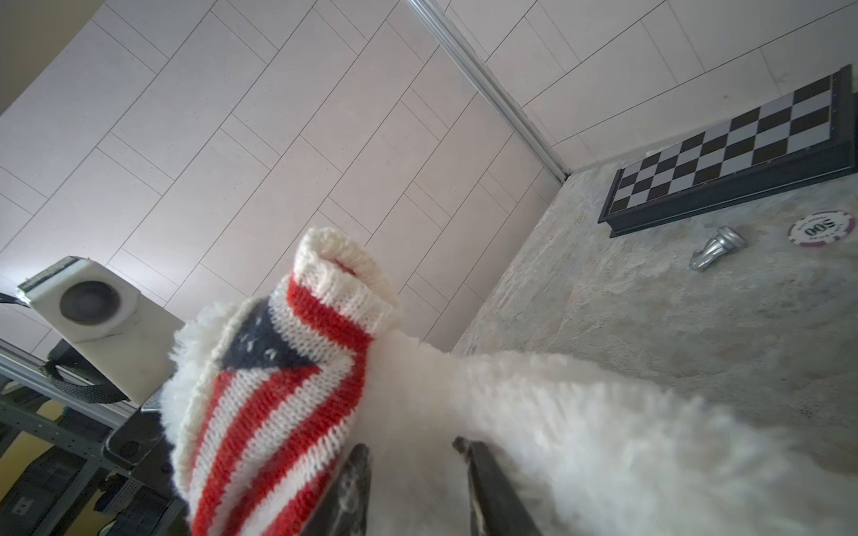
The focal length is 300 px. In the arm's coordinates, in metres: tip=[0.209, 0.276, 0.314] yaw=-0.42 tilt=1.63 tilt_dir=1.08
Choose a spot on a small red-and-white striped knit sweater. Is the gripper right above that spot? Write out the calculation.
Small red-and-white striped knit sweater: at (263, 432)
Spot straight below the gripper: (410, 461)
Gap right in the picture: about -0.021 m
Gap up in the picture: about 0.000 m
Picture right, in the arm's axes = (cos(yaw), sin(yaw)) = (cos(-0.42), sin(-0.42)) = (0.913, -0.408)
Picture up, in the arm's axes = (-sin(yaw), cos(yaw)) = (0.408, 0.913)
Move = gap right * picture right + gap up * picture up = -0.021 * (0.913, -0.408) + 0.000 * (0.408, 0.913) = (-0.019, 0.009) m
Goal = tip + move = (0.209, 0.276) + (-0.019, 0.009) = (0.190, 0.285) m
Length of the move = sqrt((-0.019)^2 + 0.009^2) = 0.021 m
Lined up (within 0.02 m)? 0.021 >= 0.02, so no
